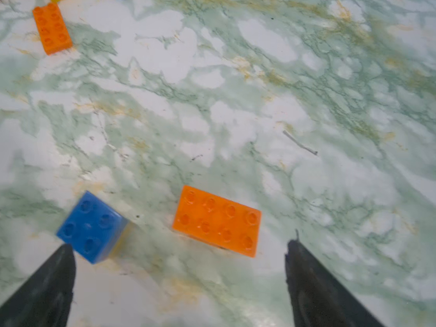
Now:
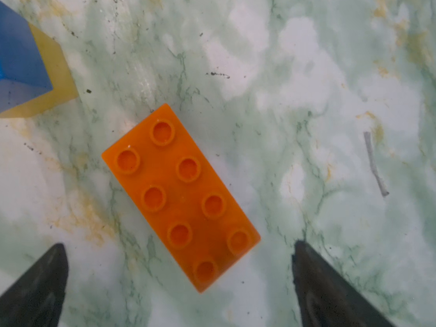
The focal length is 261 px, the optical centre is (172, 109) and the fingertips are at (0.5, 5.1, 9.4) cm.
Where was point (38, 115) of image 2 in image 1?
[118, 251]
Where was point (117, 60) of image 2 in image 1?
[142, 188]
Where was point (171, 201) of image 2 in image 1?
[213, 224]
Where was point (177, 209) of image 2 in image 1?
[217, 226]
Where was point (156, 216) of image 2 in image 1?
[211, 235]
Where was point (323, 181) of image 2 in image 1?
[283, 170]
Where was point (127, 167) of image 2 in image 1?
[186, 222]
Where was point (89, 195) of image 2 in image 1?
[172, 276]
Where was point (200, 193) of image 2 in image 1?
[222, 210]
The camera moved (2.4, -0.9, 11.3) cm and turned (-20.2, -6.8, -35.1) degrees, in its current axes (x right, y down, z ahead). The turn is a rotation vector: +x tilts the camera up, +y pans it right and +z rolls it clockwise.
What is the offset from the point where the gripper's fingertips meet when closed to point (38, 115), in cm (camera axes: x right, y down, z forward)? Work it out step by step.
In image 1: (118, 251)
Lens distortion: small, but non-square pixels can throw off triangulation
Depth: about 15.2 cm
Right of the camera = (x - centre x) * depth / focal length = (38 - 172) * 15.2 / 261 = -7.8 cm
Down from the camera = (y - centre y) * depth / focal length = (115 - 109) * 15.2 / 261 = 0.3 cm
Offset = (right, down, depth) - fingertips = (-7.8, 0.3, 15.2) - (0.5, 5.1, 9.4) = (-8.3, -4.8, 5.8) cm
Is that point where the fingertips would close? no
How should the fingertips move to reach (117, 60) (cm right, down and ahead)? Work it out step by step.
In image 1: (142, 188)
Lens distortion: small, but non-square pixels can throw off triangulation
Depth: about 15.7 cm
Right of the camera: about -3.3 cm
Down from the camera: about -2.7 cm
Offset = (right, down, depth) - fingertips = (-3.3, -2.7, 15.7) - (0.5, 5.1, 9.4) = (-3.8, -7.8, 6.3) cm
Is that point where the fingertips would close? no
